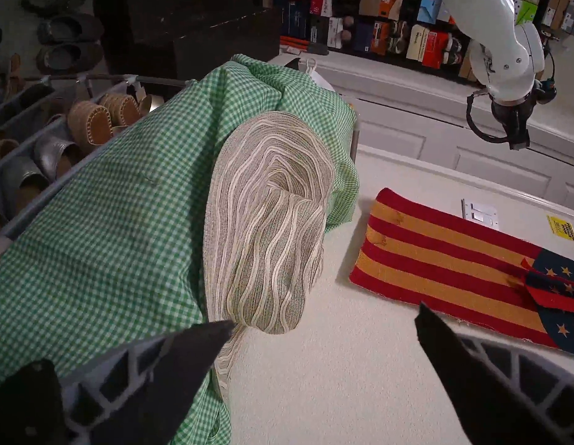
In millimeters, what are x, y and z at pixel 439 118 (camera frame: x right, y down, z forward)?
(855, -605, 1621)

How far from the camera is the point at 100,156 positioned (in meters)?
0.302

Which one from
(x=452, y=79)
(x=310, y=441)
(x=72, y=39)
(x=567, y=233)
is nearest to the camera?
(x=310, y=441)

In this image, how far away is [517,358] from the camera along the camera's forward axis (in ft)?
0.218

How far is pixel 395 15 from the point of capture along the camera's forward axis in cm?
166.1

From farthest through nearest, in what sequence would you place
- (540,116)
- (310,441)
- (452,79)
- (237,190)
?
(452,79) > (540,116) > (310,441) > (237,190)

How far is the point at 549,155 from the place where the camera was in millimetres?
1462

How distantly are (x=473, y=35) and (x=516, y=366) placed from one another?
469 mm

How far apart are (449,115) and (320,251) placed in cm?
163.3

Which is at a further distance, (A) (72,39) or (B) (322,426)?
(A) (72,39)

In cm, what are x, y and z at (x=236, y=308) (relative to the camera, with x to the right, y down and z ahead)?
(-6.3, 10.1, 36.0)

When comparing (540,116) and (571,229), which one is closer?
(571,229)

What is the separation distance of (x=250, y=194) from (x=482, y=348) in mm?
279

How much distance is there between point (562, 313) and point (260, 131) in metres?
0.812

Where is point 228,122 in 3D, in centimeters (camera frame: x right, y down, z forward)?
(-5.8, -9.8, 30.0)

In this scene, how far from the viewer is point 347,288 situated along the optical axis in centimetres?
64.4

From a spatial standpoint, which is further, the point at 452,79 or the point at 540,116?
the point at 452,79

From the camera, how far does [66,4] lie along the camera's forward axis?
832 mm

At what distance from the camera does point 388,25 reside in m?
1.714

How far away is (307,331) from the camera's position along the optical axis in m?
0.567

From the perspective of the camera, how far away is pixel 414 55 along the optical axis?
174.6 centimetres

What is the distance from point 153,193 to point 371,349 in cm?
47.4

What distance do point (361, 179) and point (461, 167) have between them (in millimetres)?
1076
